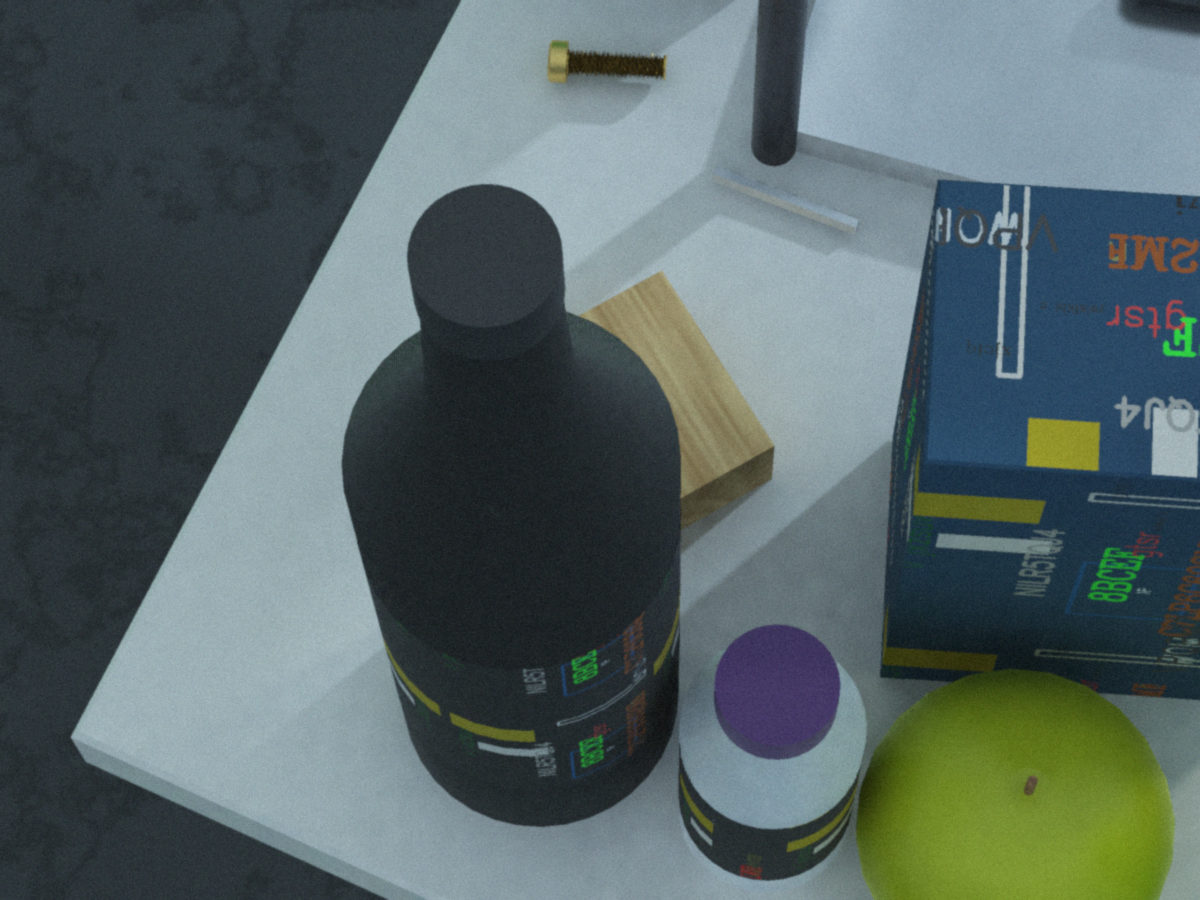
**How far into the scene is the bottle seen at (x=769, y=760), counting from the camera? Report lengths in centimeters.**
82.0

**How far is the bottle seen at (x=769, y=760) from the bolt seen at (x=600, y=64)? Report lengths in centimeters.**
25.7

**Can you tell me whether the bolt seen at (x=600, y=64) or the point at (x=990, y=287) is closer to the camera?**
point at (x=990, y=287)

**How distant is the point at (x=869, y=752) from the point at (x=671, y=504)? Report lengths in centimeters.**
19.5

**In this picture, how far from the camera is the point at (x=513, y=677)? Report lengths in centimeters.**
78.8

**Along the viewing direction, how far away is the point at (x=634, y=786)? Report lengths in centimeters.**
92.1

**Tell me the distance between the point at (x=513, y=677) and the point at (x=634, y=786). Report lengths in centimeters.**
14.2

